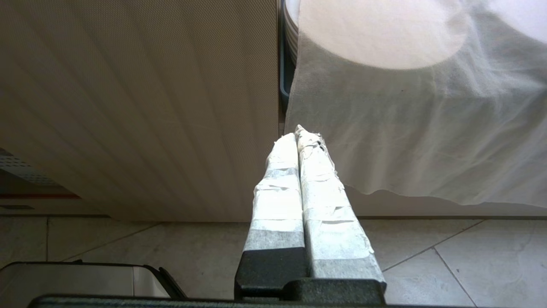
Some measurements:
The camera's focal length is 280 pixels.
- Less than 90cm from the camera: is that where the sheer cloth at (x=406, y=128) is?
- yes
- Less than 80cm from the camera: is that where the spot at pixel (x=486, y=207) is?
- yes
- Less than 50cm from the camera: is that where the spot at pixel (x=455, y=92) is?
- yes
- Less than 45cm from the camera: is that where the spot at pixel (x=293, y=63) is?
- yes
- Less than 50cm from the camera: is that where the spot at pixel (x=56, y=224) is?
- no
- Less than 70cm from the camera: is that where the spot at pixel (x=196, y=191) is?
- yes
